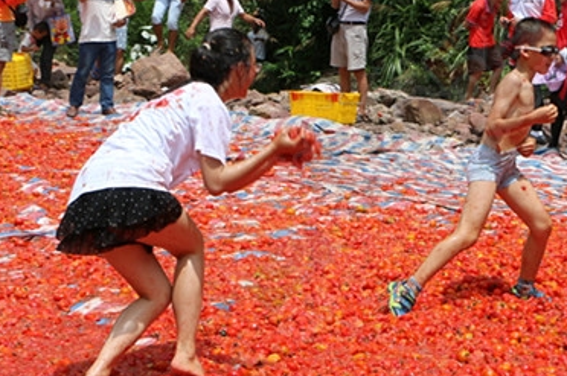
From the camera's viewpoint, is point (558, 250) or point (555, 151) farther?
point (555, 151)

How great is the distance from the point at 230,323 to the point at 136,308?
1031mm

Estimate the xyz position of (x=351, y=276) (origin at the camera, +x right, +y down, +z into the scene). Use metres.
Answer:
(0.41, 0.54, 6.43)

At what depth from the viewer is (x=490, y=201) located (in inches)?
219

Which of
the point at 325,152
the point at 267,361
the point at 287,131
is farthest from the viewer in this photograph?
the point at 325,152

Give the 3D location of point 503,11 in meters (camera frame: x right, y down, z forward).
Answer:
(3.18, -2.56, 14.95)

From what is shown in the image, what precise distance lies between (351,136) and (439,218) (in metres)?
3.45

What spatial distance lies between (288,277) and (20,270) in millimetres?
1685

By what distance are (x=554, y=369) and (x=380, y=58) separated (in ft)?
49.4

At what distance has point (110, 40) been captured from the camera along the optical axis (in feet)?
40.4

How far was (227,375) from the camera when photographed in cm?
491

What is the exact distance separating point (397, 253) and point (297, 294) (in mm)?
985

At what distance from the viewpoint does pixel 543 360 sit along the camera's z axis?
511 centimetres

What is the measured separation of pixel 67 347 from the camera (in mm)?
5386

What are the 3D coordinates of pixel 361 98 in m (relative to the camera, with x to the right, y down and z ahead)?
(0.97, -1.11, 13.01)

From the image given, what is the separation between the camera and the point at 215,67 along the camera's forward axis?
15.1ft

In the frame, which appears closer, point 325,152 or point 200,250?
point 200,250

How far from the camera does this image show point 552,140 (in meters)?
11.1

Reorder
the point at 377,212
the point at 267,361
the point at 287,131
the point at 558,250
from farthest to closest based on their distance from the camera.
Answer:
the point at 377,212, the point at 558,250, the point at 267,361, the point at 287,131

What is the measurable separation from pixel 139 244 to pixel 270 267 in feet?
6.96

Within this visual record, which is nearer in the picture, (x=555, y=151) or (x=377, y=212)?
(x=377, y=212)

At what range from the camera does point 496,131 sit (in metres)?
5.51

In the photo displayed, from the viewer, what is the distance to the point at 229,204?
27.9 ft
